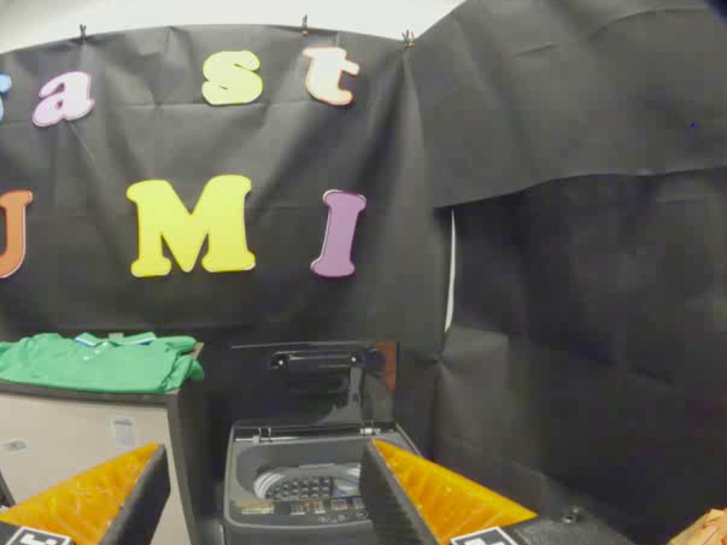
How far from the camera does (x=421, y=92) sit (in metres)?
1.14

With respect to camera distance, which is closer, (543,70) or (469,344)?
(543,70)

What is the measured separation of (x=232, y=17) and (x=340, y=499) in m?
1.59

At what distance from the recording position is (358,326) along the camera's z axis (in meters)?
1.21

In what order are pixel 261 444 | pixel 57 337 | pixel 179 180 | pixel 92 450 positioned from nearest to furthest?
1. pixel 92 450
2. pixel 57 337
3. pixel 261 444
4. pixel 179 180

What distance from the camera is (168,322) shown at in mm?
1003

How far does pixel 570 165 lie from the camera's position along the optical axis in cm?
67.4

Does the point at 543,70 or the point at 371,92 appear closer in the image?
the point at 543,70

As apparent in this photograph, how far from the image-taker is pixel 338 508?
1.795 feet

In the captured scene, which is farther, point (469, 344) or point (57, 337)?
point (469, 344)

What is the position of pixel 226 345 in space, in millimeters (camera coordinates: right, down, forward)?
(-398, 246, 1069)

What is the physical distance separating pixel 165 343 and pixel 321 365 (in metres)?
0.32

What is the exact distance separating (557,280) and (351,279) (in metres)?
0.62

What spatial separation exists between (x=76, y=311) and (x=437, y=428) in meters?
1.19

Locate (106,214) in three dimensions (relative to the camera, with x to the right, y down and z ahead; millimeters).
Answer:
(-710, -207, 913)

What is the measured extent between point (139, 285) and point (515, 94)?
115.2 centimetres

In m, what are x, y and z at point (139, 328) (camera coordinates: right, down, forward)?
(-0.638, 0.182, 0.971)

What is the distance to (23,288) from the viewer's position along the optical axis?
82.5cm

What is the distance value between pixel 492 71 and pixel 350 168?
22.08 inches

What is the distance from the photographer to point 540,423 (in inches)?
32.31

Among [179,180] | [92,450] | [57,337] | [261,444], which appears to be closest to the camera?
[92,450]

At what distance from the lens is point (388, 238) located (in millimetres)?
1204

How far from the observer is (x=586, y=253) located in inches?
28.08
